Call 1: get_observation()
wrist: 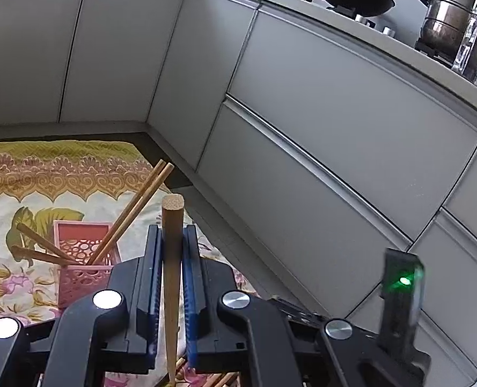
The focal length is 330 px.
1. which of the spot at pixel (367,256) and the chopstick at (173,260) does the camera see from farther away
The spot at pixel (367,256).
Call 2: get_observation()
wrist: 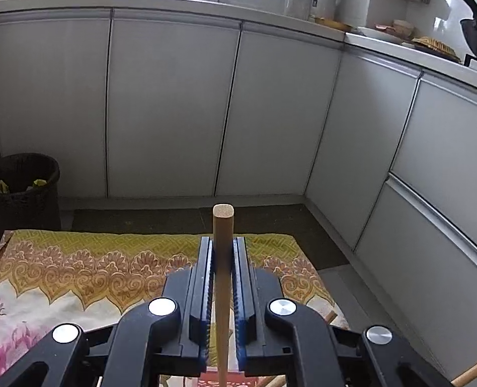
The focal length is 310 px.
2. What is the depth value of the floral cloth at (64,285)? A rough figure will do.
44 centimetres.
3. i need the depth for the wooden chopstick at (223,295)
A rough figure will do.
13 centimetres.
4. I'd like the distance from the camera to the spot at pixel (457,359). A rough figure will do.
58 centimetres.
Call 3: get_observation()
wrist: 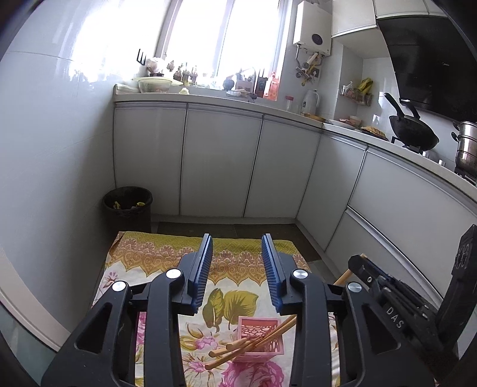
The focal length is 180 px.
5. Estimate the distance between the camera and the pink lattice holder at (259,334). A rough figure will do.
26 centimetres.
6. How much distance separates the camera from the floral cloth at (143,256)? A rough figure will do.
45 centimetres.
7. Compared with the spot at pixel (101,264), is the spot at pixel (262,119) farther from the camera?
Yes.
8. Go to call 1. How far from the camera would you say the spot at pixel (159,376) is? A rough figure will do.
36 centimetres.
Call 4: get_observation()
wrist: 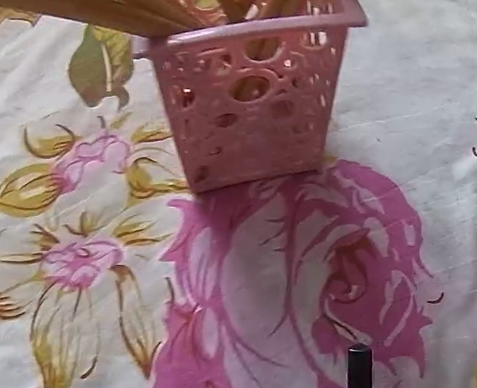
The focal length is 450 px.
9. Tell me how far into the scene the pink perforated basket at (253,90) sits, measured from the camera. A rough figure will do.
17 centimetres.
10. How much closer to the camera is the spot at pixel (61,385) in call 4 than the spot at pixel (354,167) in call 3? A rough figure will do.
60 centimetres.
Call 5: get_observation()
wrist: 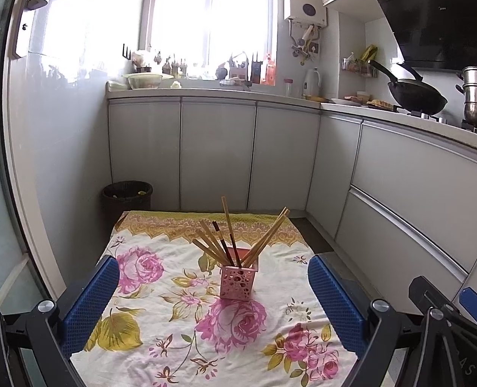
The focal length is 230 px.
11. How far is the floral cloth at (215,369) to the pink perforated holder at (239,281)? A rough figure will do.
19 centimetres.
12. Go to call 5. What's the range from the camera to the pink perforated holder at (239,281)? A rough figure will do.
47 centimetres.
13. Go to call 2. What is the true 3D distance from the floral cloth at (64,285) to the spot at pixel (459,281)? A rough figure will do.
86 centimetres.
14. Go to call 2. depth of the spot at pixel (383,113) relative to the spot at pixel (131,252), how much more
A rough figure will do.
34 centimetres.
